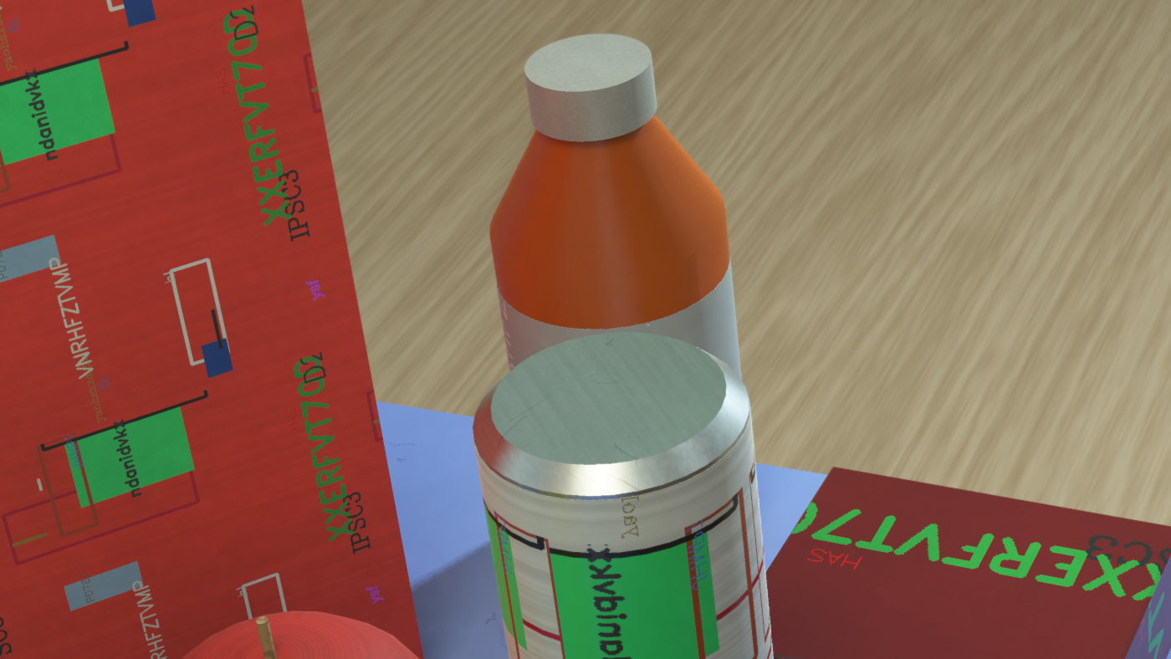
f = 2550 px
which nearer pixel (1153, 3) vs pixel (976, 623): pixel (976, 623)
pixel (1096, 105) vs pixel (981, 648) closest: pixel (981, 648)
pixel (889, 431) or pixel (1066, 607) in front: pixel (1066, 607)
